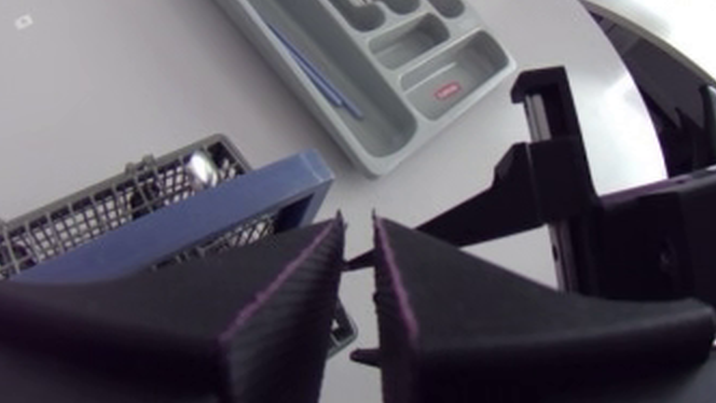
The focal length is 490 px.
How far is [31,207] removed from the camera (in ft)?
1.097

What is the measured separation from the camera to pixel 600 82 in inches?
27.47

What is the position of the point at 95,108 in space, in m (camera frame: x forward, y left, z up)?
(0.389, 0.236, 0.073)

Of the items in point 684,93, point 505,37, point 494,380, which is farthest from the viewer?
point 684,93

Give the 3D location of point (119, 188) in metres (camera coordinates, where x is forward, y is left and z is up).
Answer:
(0.259, 0.137, 0.002)

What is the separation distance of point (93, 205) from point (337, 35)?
0.321 m

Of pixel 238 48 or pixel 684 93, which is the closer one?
pixel 238 48

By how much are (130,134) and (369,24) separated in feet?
0.947

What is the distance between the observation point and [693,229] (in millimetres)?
106

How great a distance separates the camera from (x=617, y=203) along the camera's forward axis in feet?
0.502

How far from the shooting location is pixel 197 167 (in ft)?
0.853

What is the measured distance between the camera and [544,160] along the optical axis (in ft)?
0.538

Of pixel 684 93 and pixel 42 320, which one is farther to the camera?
pixel 684 93

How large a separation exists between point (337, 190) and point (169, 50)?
217mm

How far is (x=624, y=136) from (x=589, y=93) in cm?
8.6

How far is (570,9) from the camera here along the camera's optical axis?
77.4cm

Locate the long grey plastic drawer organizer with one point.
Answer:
[274, 29]

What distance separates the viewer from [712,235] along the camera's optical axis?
0.103 meters
